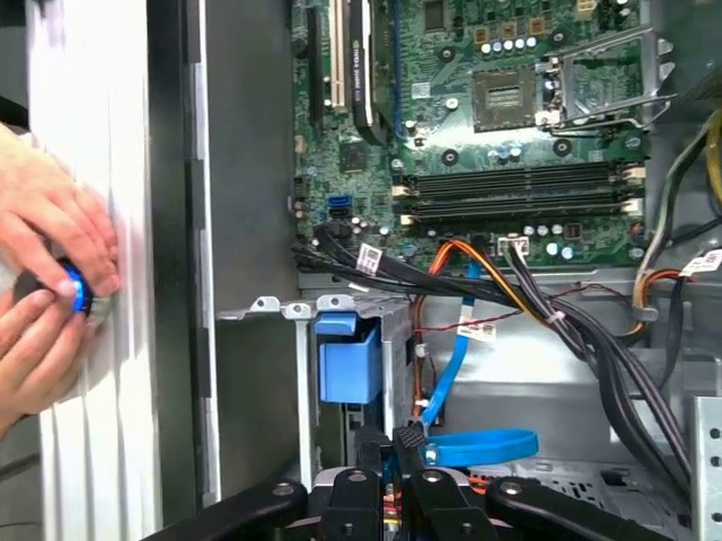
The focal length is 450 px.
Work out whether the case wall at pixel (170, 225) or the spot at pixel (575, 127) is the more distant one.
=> the spot at pixel (575, 127)
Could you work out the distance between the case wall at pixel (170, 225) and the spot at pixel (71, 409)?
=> 349 millimeters
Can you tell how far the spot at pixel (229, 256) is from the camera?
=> 229 millimeters
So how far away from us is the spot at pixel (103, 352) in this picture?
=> 429 millimeters
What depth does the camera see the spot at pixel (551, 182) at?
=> 297 millimeters
